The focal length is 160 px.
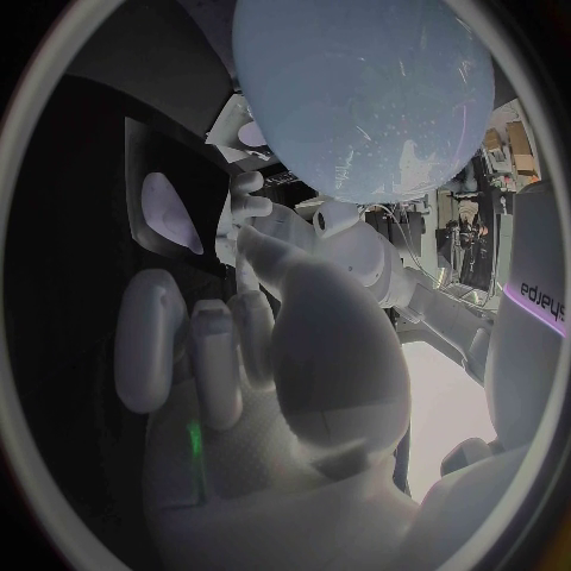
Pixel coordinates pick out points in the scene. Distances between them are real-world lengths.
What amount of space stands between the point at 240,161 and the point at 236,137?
0.13 m

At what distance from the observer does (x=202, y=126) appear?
9.24 inches

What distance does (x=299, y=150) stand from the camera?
0.08m

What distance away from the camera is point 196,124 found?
22.3 cm

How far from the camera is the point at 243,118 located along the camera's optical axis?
0.24 metres

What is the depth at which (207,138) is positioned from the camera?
0.869ft

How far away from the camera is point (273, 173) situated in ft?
1.67

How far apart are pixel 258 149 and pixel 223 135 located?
111mm

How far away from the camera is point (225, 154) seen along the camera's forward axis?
0.35m

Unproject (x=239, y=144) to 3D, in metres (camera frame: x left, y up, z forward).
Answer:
(0.100, 0.273, 0.320)

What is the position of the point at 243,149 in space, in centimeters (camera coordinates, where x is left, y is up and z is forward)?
(9.6, 27.7, 34.2)

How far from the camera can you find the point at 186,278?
639 mm

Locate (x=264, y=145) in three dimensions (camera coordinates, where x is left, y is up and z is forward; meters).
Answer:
(0.042, 0.287, 0.348)

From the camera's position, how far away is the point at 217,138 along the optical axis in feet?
0.91
